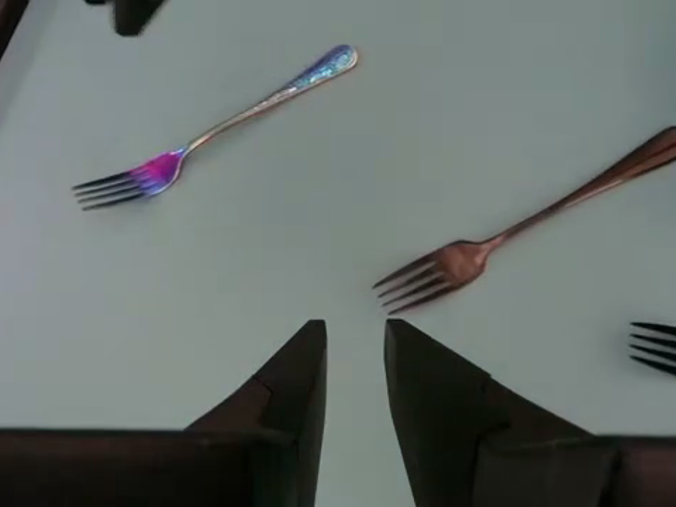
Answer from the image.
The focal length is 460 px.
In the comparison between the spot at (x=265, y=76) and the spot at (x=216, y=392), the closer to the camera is the spot at (x=216, y=392).
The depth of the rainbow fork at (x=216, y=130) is 0.305m.
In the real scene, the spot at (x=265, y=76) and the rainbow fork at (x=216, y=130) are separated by 0.052m, point to point.
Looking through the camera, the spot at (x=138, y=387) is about 0.259m away.
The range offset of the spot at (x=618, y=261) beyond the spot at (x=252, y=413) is 0.201m.
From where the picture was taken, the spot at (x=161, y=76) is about 0.323m away.
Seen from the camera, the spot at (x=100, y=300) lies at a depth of 0.276m.
